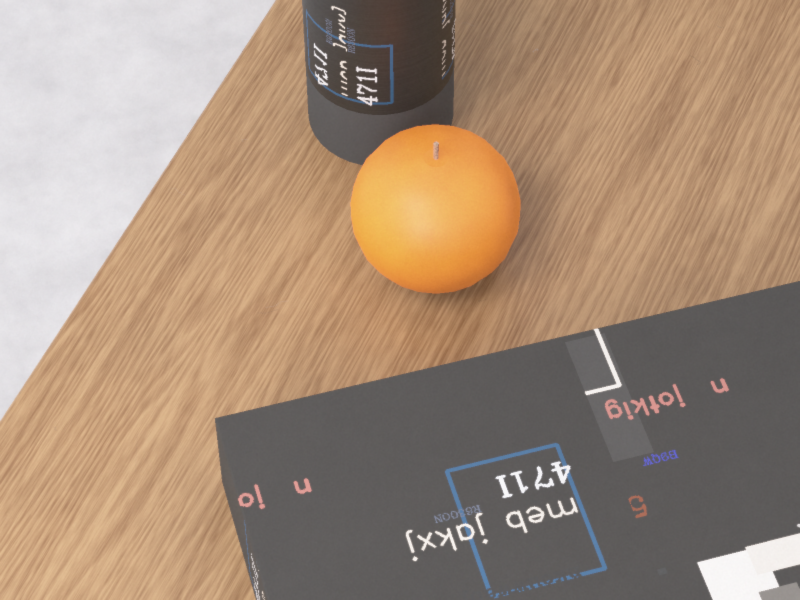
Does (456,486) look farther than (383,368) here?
No

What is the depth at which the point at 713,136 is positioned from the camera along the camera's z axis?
127.2cm

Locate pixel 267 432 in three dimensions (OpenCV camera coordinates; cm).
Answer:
(-5.9, 5.9, 109.6)

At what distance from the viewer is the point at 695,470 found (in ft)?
3.549

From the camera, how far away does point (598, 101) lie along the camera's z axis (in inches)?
50.67

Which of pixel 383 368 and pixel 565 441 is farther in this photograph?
pixel 383 368

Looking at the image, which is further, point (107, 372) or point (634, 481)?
point (107, 372)

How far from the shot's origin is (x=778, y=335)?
112.7cm

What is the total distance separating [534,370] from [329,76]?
0.661 feet

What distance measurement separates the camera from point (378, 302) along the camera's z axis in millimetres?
1207

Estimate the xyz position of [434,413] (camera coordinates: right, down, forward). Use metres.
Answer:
(0.015, 0.051, 1.101)

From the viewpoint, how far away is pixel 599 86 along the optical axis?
1.293 m

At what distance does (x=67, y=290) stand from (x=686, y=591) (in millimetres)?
1427

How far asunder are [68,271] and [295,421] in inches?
52.78

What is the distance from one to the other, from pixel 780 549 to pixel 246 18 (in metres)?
1.643

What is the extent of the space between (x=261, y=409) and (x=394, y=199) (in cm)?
12.6

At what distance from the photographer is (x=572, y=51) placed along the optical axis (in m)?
1.309

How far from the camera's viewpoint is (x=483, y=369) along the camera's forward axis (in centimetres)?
111.6

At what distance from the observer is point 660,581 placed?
104.8 centimetres

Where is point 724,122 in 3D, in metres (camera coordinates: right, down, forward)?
(0.169, -0.092, 1.278)

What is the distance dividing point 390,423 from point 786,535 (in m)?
0.181
